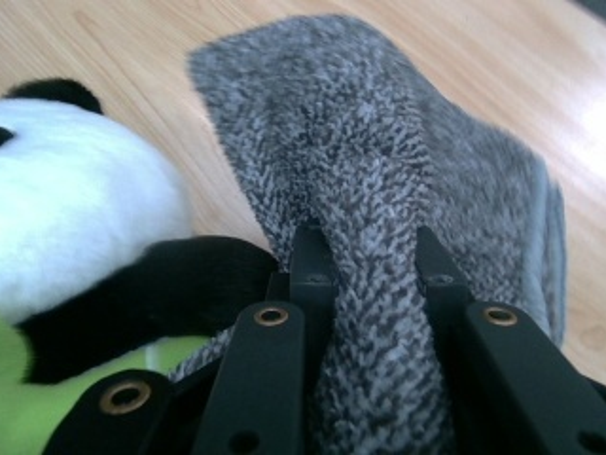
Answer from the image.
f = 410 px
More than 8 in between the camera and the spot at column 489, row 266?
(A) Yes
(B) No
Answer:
B
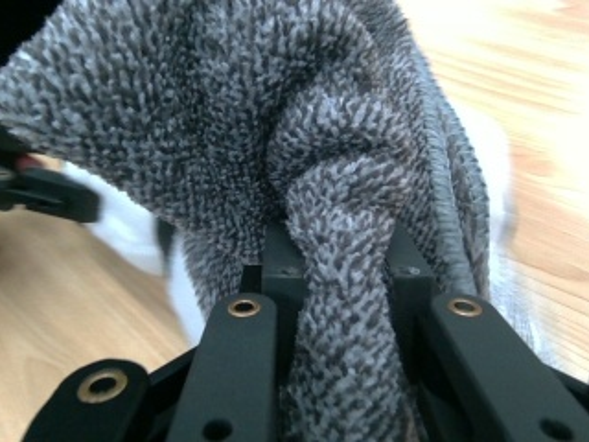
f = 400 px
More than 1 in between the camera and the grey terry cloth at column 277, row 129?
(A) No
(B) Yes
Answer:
B
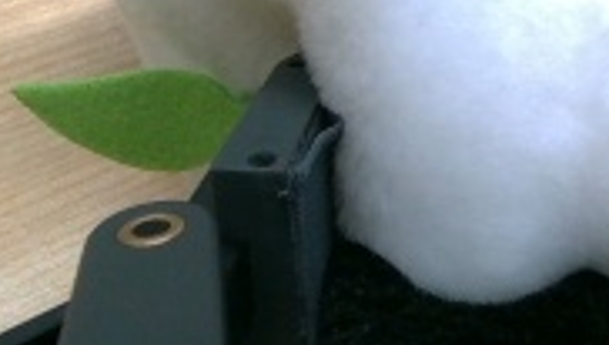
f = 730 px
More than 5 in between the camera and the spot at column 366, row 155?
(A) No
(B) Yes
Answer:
A
